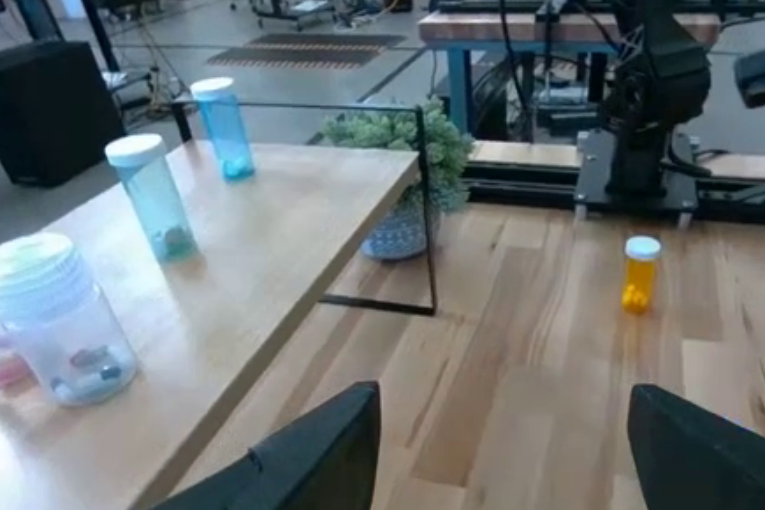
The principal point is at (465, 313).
How far is the orange bottle from the closed-fingertip point along each camera axis (x right, y down, z forward)? Report x, y, z in mm, measured from the fingertips.
Answer: [132, -71, 346]
